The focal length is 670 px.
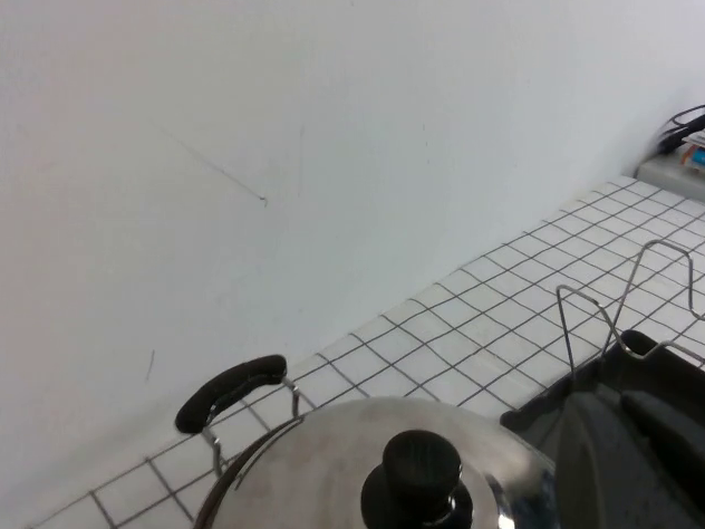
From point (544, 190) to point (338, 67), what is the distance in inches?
16.88

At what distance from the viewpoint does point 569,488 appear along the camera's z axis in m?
0.11

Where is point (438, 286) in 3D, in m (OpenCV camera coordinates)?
(0.102, 0.026, 0.795)

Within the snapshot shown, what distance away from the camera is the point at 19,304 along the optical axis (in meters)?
0.45

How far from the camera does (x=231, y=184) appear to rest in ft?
1.67

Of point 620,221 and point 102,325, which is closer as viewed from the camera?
point 102,325

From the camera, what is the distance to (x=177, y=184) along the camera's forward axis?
0.48 metres

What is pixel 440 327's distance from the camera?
2.394 feet

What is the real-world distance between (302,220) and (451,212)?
21.6 cm

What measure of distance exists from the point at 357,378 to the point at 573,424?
562 millimetres

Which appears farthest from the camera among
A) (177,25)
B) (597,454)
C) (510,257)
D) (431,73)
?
(510,257)

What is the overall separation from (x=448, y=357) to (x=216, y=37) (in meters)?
0.39

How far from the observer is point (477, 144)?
0.71m

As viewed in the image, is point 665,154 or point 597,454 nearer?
point 597,454

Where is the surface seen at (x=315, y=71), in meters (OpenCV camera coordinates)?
(-0.028, -0.144, 0.509)

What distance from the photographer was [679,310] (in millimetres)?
769

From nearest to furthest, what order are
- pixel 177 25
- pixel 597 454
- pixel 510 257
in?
1. pixel 597 454
2. pixel 177 25
3. pixel 510 257

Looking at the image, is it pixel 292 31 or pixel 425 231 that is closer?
pixel 292 31

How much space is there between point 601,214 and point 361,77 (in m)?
0.53

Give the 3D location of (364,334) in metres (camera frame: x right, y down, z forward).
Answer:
(0.013, 0.075, 0.716)

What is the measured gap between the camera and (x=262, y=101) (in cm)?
49.1

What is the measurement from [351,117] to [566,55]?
322 millimetres

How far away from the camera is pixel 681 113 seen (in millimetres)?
1059
